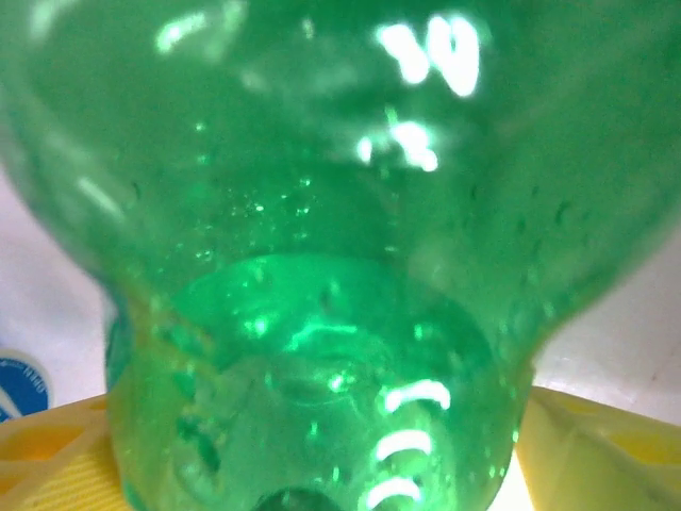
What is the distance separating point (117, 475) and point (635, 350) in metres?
0.110

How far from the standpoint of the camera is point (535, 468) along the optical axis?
85 mm

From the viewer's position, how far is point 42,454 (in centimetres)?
7.1

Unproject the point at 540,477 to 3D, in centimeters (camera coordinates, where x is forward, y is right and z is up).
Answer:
(8.3, 4.0, -4.4)

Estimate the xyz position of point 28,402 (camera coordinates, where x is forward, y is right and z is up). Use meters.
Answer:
(0.095, -0.072, -0.034)

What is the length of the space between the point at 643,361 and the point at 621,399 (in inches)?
0.44

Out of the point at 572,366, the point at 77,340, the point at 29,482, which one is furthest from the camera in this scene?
the point at 77,340

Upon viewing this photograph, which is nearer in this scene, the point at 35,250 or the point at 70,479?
the point at 70,479

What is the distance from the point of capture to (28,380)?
0.319 ft

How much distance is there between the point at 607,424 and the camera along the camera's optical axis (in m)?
0.072

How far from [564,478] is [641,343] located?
0.132 ft

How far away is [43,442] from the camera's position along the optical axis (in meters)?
0.072

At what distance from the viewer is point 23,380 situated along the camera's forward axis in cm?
9.7

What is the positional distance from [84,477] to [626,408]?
0.114m

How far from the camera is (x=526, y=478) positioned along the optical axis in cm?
8.9

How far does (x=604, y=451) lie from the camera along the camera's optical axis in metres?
0.064

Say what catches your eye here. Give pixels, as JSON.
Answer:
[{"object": "green bottle", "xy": [319, 213]}]
